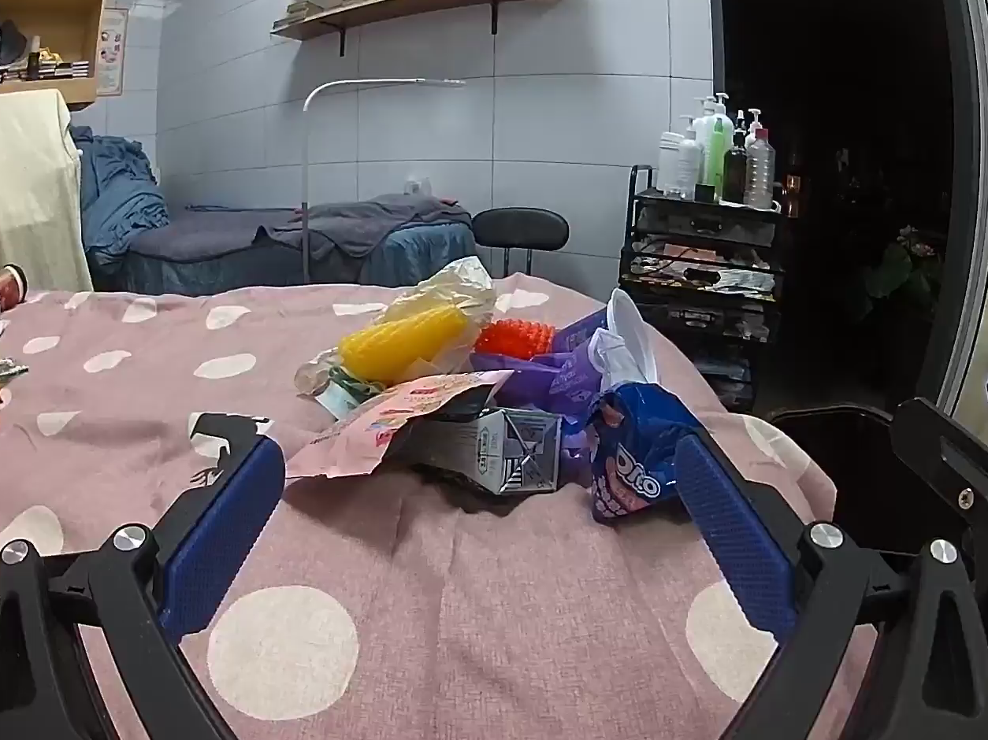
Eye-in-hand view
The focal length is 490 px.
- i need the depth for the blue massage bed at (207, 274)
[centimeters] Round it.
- Its depth is about 129 centimeters.
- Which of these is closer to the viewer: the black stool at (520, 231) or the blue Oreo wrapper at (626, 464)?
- The blue Oreo wrapper.
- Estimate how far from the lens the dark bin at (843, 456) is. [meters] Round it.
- Somewhere near 0.43 meters.
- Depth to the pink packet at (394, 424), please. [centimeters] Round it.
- Looks like 23 centimeters.
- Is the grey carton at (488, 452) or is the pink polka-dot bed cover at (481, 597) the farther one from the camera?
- The farther one is the grey carton.
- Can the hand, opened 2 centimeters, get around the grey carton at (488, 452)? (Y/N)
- N
